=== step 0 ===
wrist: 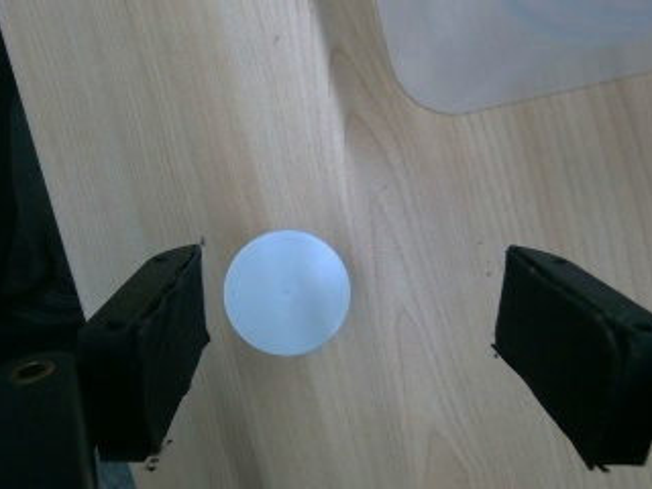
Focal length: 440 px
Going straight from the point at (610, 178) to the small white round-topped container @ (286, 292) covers 0.163 meters.
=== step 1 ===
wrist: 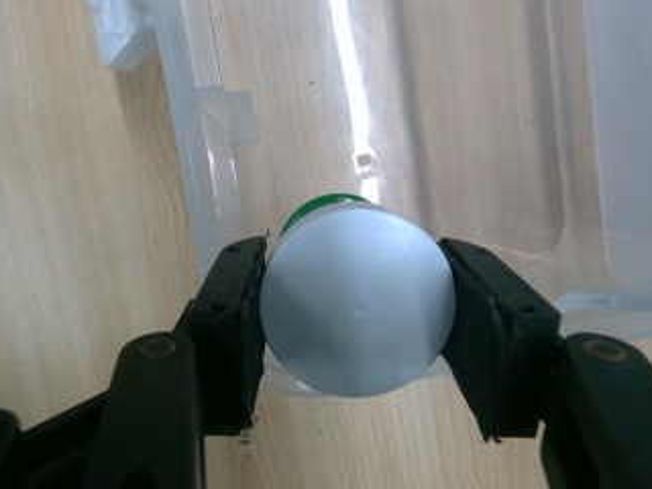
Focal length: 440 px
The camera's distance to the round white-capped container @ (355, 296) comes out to 0.082 meters.
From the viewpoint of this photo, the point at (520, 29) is 0.239 meters away.
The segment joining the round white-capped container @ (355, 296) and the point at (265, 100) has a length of 0.173 meters.
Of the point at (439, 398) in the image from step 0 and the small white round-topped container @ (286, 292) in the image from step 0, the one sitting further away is the point at (439, 398) in the image from step 0.
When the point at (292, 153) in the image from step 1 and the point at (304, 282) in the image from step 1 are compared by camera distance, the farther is the point at (292, 153) in the image from step 1.
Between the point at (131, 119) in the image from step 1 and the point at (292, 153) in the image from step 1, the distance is 0.084 meters.
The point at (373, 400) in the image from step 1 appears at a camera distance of 0.250 meters.
